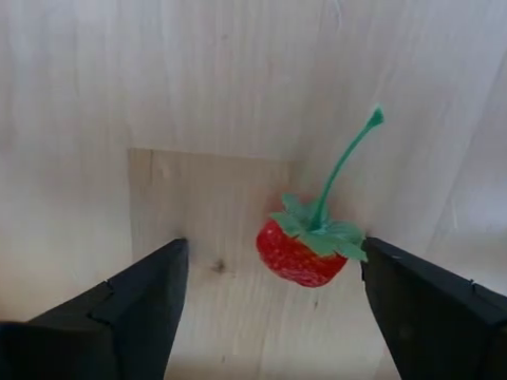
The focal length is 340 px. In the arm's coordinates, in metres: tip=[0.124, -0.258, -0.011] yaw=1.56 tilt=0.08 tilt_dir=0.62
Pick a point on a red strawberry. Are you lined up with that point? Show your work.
Red strawberry: pixel (300, 251)
Going straight down, the gripper lands at: (266, 252)
Offset right in the image ≈ 0.007 m
Offset up in the image ≈ 0.010 m
Image right, in the arm's axes = (cos(yaw), sin(yaw)) = (cos(1.56), sin(1.56)) = (0.011, 1.000)
Image up, in the arm's axes = (-sin(yaw), cos(yaw)) = (-1.000, 0.011)
Move = offset right · image right + offset up · image up = 0.007 · (0.011, 1.000) + 0.010 · (-1.000, 0.011) = (-0.010, 0.007) m
New position = tip + move = (0.124, -0.258) + (-0.010, 0.007) = (0.114, -0.251) m
Length of the move = √((-0.010)² + 0.007²) = 0.012 m
Lined up (within 0.02 m)? 0.012 < 0.02, so yes
